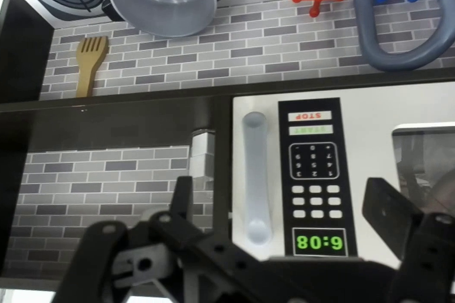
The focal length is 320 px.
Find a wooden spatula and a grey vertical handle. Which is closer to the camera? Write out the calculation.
Wooden spatula: pixel (93, 45), depth ≈ 46.5 cm
Grey vertical handle: pixel (258, 228), depth ≈ 20.7 cm
Compare the depths: 20.7 < 46.5
Closer: grey vertical handle
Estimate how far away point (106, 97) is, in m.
0.29
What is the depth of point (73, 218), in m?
0.40
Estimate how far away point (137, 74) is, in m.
0.44
